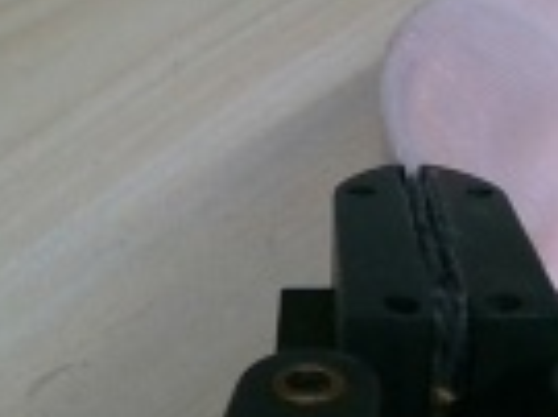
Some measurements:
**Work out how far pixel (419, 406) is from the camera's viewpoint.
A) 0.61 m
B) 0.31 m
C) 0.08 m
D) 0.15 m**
C) 0.08 m

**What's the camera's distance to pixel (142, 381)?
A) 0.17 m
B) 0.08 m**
A) 0.17 m

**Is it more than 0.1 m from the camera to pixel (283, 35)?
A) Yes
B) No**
A) Yes

